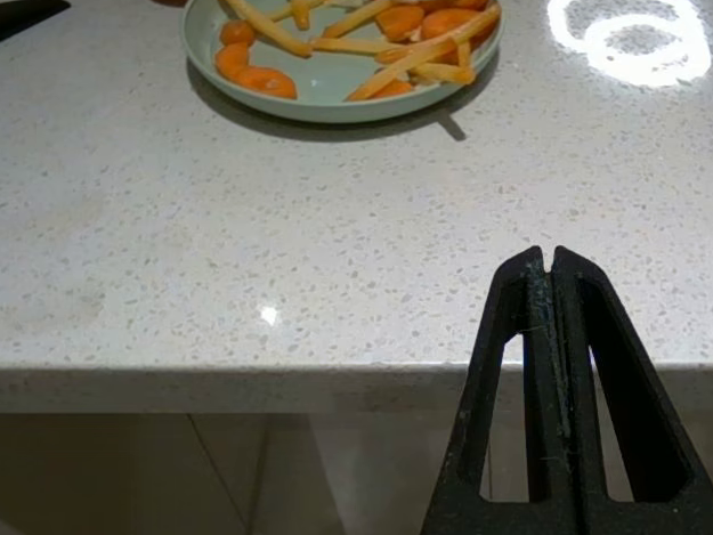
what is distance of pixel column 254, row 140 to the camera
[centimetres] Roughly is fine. about 43 cm
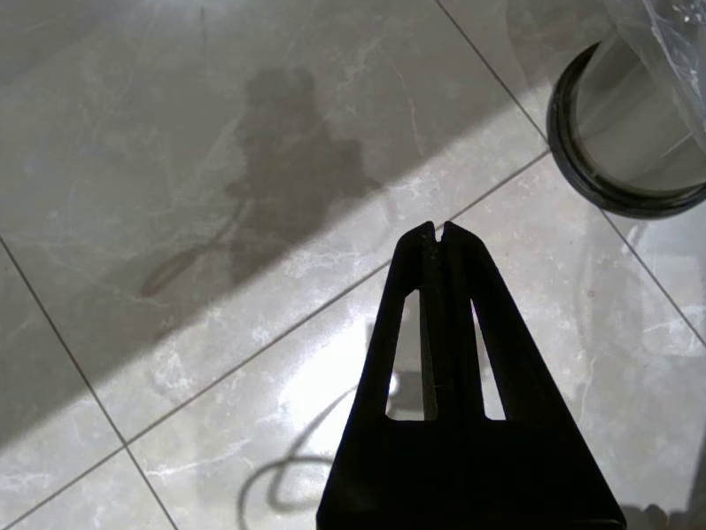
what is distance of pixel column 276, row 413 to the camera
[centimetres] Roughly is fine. about 65 cm
